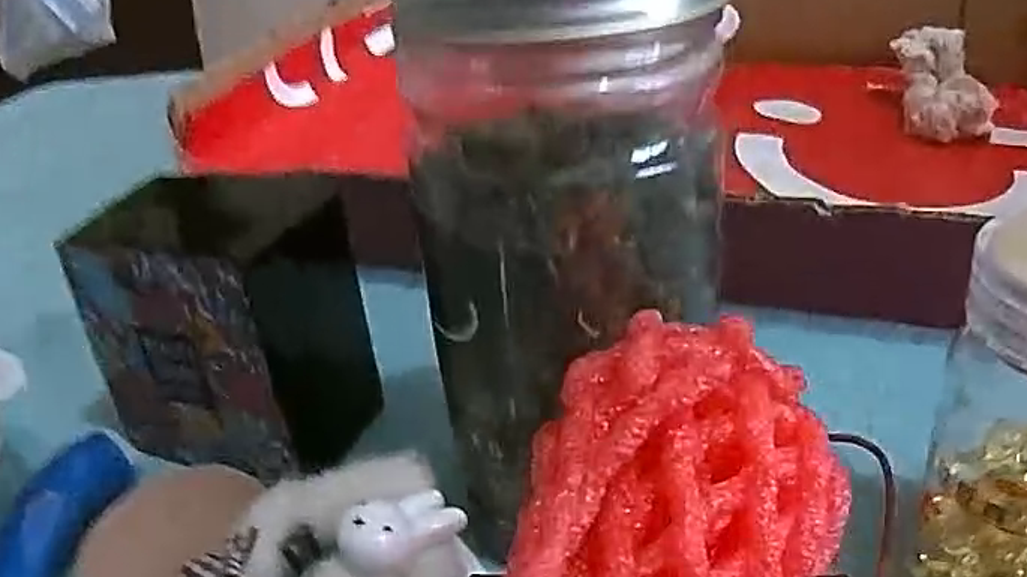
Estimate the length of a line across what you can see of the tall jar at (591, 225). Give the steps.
Real span ≈ 5.3 cm
Edge pixels: (422, 248), (721, 209)
Apparent span = √((721 − 422)² + (248 − 209)²) = 302 px
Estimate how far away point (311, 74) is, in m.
0.377
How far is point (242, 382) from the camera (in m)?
0.198
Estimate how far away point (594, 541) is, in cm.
10.7
